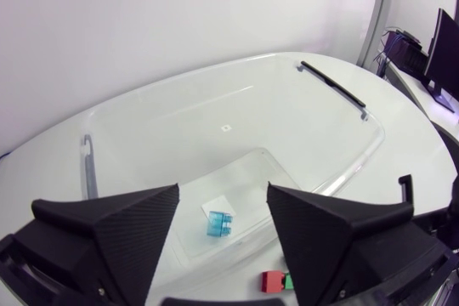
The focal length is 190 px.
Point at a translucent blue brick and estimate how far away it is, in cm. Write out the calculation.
Position in the image: (219, 219)
Edges: (208, 223), (229, 225)
Apparent size = √((229 − 208)² + (225 − 223)²) = 21 px
True size ≈ 2.8 cm
Distance = focal length × true size / apparent size = 190 × 2.8 / 21 = 25.3 cm
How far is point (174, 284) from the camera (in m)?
0.204
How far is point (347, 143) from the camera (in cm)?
20.8
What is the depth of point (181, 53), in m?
0.516
